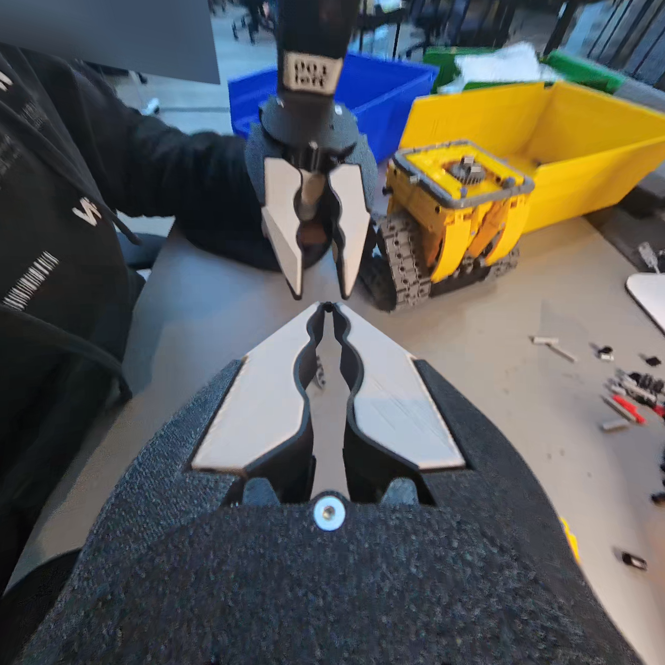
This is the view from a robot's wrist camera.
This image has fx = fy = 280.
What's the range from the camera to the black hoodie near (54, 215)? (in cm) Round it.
20 centimetres
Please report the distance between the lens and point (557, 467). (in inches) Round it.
8 inches
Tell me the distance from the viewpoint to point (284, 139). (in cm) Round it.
20 centimetres
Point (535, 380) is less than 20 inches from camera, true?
Yes
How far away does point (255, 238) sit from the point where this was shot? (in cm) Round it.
33 centimetres
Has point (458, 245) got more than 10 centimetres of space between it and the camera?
Yes
